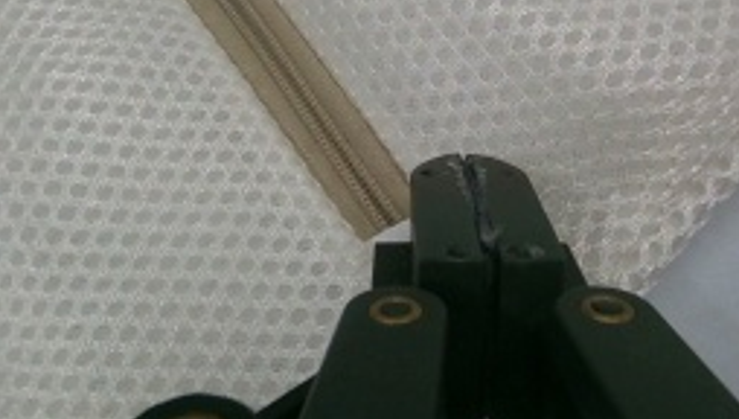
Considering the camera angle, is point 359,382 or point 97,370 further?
point 97,370

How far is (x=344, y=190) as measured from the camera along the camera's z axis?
0.334 ft

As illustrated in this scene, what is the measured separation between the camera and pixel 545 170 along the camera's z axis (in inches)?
3.73

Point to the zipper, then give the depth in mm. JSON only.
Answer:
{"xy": [248, 30], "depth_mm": 123}

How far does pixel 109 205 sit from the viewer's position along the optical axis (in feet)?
0.346

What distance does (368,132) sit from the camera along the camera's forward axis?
10.6 cm

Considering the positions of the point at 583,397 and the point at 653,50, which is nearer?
the point at 583,397

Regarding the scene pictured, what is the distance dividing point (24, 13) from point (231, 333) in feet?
0.262

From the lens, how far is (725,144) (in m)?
0.091

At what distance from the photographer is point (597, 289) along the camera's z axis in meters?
0.070

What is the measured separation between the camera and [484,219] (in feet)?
0.265

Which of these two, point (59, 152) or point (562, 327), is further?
point (59, 152)

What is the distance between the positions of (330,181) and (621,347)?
0.055 m

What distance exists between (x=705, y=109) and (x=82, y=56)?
108 millimetres

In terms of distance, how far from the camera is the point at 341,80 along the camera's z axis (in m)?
0.113

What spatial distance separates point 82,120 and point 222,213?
0.032 metres

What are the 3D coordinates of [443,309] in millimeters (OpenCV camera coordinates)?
(8, 11, 68)

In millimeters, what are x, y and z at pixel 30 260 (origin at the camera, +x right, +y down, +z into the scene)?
(-53, 8, 104)
